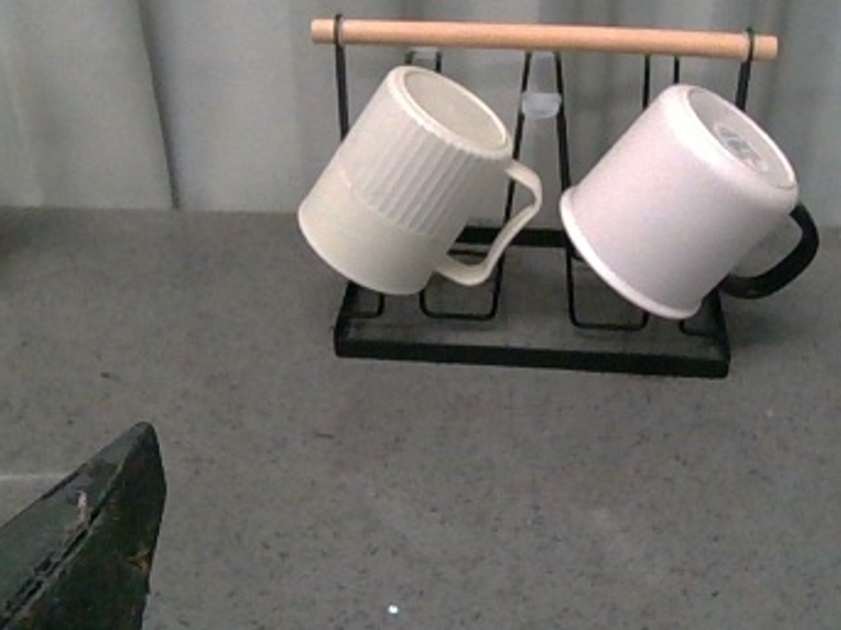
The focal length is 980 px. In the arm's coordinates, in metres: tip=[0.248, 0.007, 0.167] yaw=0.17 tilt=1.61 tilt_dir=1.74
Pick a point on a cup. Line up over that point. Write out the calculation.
Cup: at (422, 163)
Going straight down, the gripper lands: below the picture
Offset right in the picture ≈ -0.032 m
Offset up in the picture ≈ 0.359 m
Picture right, in the arm's axes = (cos(yaw), sin(yaw)) = (cos(0.17), sin(0.17)) = (0.986, 0.169)
Picture up, in the arm's axes = (-sin(yaw), cos(yaw)) = (-0.169, 0.986)
Move = offset right × picture right + offset up × picture up = -0.032 × (0.986, 0.169) + 0.359 × (-0.169, 0.986) = (-0.092, 0.349) m
Target = tip + move = (0.248, 0.007) + (-0.092, 0.349) = (0.156, 0.356) m
Distance to move = √((-0.092)² + 0.349²) = 0.361 m
Lined up before moving (within 0.02 m)? 0.361 ≥ 0.02, so no
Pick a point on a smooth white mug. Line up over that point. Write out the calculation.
Smooth white mug: at (695, 182)
Going straight down, the gripper lands: below the picture
Offset right in the picture ≈ 0.096 m
Offset up in the picture ≈ 0.338 m
Picture right, in the arm's axes = (cos(yaw), sin(yaw)) = (cos(0.17), sin(0.17)) = (0.986, 0.169)
Picture up, in the arm's axes = (-sin(yaw), cos(yaw)) = (-0.169, 0.986)
Move = offset right × picture right + offset up × picture up = 0.096 × (0.986, 0.169) + 0.338 × (-0.169, 0.986) = (0.038, 0.349) m
Target = tip + move = (0.248, 0.007) + (0.038, 0.349) = (0.286, 0.356) m
Distance to move = √(0.038² + 0.349²) = 0.351 m
Lined up before moving (within 0.02 m)? 0.351 ≥ 0.02, so no
